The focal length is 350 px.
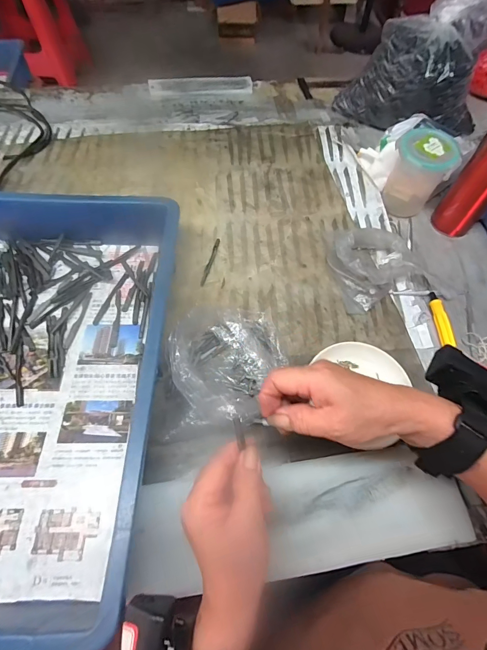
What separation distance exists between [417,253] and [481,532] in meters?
0.354

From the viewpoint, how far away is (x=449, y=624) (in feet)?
0.794

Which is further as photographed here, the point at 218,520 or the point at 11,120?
the point at 11,120

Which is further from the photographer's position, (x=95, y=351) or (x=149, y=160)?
(x=149, y=160)

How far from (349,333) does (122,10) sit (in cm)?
271.8

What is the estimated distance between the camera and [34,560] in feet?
1.038

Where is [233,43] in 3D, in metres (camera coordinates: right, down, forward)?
(-0.059, -1.753, 2.178)

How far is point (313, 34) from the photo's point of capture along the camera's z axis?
203.6 centimetres

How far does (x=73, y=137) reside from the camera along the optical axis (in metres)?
0.599

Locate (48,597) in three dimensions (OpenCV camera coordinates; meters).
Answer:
(-0.163, 0.227, 0.301)

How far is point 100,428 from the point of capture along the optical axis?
372 millimetres

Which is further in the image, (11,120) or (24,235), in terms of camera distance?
(11,120)

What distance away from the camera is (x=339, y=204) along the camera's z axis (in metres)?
0.556

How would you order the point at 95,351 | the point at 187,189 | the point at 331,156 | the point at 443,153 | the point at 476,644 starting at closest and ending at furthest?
the point at 476,644 → the point at 95,351 → the point at 443,153 → the point at 187,189 → the point at 331,156

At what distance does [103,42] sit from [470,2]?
2465 mm

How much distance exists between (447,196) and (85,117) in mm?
627

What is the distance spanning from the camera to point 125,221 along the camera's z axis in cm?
48.7

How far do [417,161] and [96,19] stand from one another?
2608 mm

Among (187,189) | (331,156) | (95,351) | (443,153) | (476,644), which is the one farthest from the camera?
(331,156)

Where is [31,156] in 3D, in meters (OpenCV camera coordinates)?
(-0.346, -0.275, 0.577)

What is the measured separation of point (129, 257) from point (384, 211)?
1.284 feet

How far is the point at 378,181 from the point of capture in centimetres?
55.9

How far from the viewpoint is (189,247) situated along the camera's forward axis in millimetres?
507
